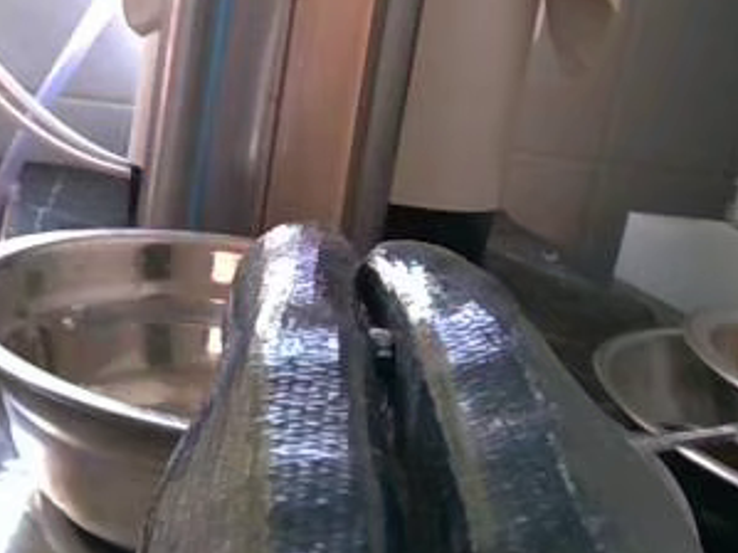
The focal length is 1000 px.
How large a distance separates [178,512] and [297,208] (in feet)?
1.169

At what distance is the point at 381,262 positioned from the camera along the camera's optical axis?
0.091 metres

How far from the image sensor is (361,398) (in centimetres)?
6.8

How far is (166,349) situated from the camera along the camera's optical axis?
0.275 metres

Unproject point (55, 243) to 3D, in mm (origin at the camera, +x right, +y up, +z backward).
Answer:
(-88, 9, -268)

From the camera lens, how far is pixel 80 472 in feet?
0.654

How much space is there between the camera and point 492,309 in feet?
0.263

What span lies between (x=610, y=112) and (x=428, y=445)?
71.5 centimetres

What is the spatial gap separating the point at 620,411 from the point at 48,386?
0.565 feet

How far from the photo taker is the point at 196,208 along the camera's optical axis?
0.411 meters

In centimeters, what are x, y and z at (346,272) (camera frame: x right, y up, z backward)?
(-0.2, 0.0, -8.6)

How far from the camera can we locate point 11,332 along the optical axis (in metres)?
0.245

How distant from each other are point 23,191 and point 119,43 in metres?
0.120

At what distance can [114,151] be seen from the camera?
0.603 m

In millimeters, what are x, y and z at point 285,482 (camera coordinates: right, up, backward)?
(-5, -12, -60)

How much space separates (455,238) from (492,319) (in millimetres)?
493

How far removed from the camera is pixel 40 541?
0.693ft

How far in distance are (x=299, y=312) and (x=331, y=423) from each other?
1.3 centimetres
